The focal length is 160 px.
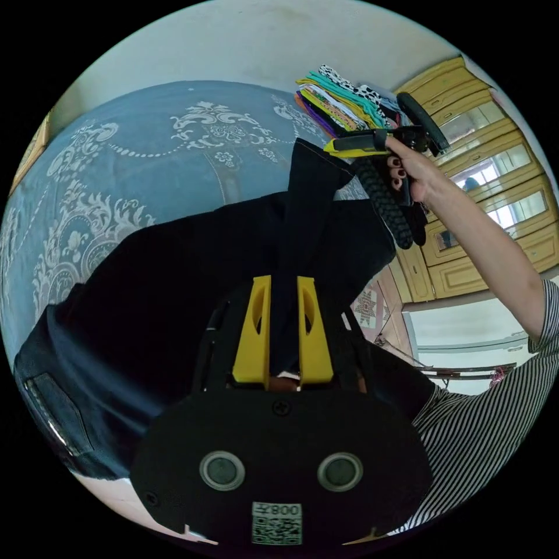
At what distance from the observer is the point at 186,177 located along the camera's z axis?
12.10 inches

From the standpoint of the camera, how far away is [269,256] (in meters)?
0.330

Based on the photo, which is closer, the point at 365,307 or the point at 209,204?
the point at 209,204

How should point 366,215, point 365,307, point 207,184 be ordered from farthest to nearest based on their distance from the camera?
point 365,307, point 366,215, point 207,184

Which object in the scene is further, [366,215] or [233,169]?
[366,215]

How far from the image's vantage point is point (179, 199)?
0.965ft

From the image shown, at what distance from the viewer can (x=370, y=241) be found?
55.1 cm

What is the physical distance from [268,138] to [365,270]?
59.7cm

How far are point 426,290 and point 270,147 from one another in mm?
2543

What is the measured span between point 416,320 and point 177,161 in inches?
121.74

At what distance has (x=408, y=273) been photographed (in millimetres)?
1901

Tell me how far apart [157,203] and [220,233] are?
17.5cm

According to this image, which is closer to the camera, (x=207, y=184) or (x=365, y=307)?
(x=207, y=184)

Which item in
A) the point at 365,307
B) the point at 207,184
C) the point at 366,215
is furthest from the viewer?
the point at 365,307

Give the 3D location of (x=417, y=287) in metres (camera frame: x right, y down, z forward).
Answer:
(1.970, 0.035, 1.882)

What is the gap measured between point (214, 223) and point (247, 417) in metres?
0.324

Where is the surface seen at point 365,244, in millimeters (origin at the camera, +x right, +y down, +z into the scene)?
(298, -146, 527)

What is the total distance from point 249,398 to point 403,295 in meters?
2.853

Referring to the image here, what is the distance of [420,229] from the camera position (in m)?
0.627

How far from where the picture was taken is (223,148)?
0.368 metres

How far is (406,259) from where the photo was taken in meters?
1.832

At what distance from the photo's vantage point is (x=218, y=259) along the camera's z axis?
0.930 feet

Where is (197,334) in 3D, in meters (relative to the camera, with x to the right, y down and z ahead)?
(-0.138, 0.080, 0.242)
